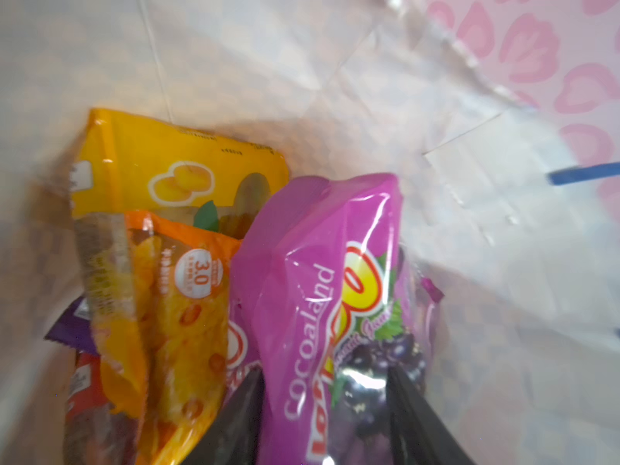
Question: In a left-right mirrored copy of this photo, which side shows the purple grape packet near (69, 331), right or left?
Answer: right

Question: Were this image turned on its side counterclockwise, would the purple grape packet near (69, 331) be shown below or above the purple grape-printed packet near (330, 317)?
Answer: below

